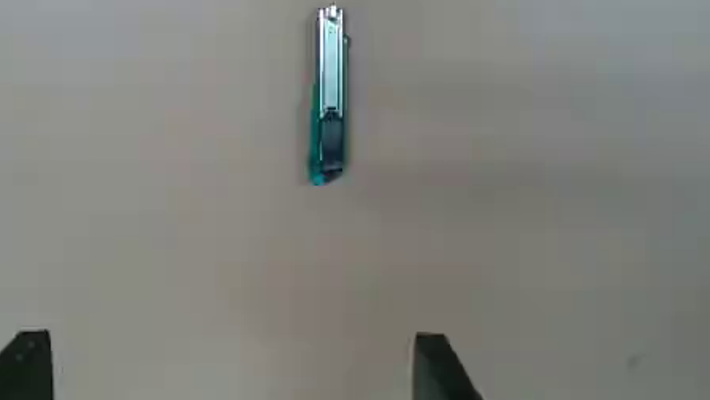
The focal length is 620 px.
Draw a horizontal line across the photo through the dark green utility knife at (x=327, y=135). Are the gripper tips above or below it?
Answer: Below.
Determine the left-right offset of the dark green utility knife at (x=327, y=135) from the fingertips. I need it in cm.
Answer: Right 6 centimeters.
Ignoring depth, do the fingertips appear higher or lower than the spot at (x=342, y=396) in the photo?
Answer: Higher.
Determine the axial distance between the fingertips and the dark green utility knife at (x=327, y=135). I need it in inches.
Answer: 17 inches.
